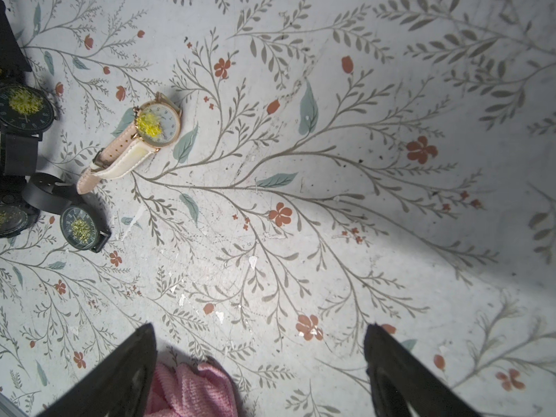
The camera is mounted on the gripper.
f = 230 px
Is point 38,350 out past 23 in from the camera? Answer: no
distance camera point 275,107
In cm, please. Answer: approx. 15.8 cm
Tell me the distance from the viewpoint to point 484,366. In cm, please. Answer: approx. 14.2 cm
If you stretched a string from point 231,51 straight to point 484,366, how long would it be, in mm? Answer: approx. 241 mm
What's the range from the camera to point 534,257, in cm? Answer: approx. 13.1 cm
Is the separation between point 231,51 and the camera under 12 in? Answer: yes
